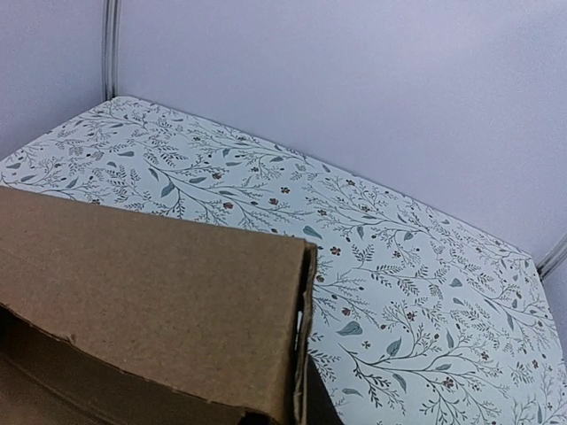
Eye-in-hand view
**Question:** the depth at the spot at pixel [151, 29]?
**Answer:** 55.4 cm.

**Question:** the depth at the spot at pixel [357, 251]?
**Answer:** 43.9 cm.

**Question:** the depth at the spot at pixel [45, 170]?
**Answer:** 40.4 cm.

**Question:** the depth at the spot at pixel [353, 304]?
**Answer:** 36.5 cm.

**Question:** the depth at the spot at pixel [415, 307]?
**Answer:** 38.0 cm.

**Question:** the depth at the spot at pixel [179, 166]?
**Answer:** 49.2 cm.

